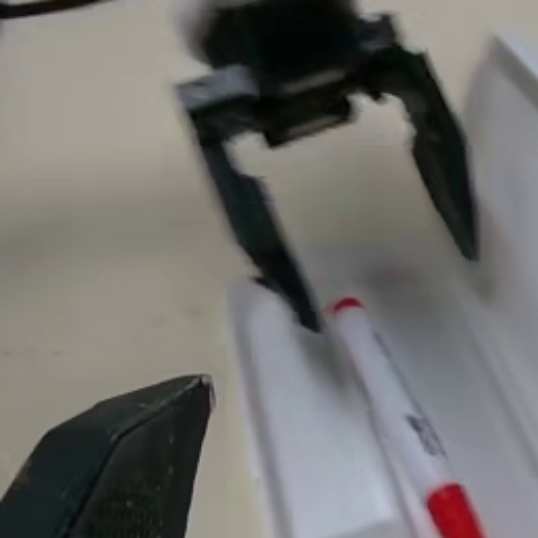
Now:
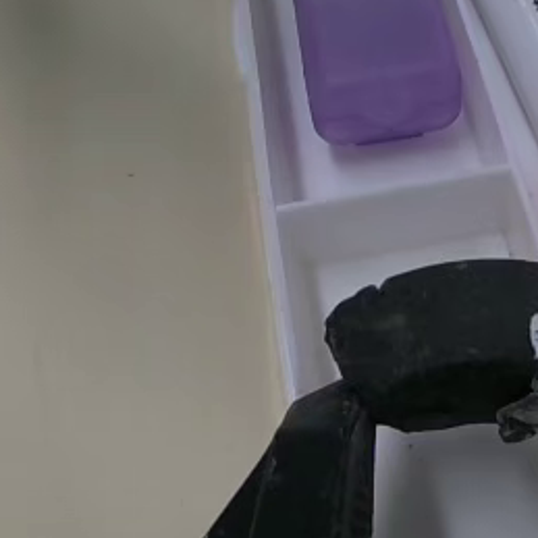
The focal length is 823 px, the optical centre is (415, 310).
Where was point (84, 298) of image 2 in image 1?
out of view
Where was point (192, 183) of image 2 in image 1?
[217, 516]
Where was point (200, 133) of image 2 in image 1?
[219, 484]
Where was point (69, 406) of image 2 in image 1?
out of view
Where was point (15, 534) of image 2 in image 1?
out of view
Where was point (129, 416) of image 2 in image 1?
out of view
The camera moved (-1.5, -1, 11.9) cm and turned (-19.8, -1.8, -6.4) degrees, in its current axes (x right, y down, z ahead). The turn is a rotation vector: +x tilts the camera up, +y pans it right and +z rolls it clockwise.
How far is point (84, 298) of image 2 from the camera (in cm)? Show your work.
Match in image 1: out of view, so can't triangulate
Depth by eye ≈ 15.4 cm
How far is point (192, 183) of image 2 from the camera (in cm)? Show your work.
Match in image 1: (217, 516)
Lens distortion: small
Without the rotation = (217, 516) rotated by (19.8, 1.8, 6.4) degrees = (243, 206)
Disparity in x = 243 - 192 = 51 px
Pixels from centre = 243 - 415 = -172 px
Depth = (focal length × move right - pixels from centre × move ahead) / disparity = (823 × (-1.5) - (-172) × 11.9) / 51 = (-1234.5 - (-2046.8)) / 51 = 812.3 / 51 = 15.9 cm
